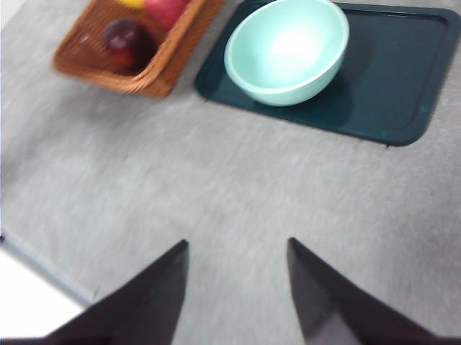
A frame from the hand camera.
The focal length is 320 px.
- If this photo were flipped top-to-bottom, on which side would the plum at pixel (x=128, y=39) appear, left or right?
= left
- If the gripper closed right now aiming at the plum at pixel (x=128, y=39), on which side of the gripper, from the camera's view, would the plum at pixel (x=128, y=39) be left behind, right or left?
= left
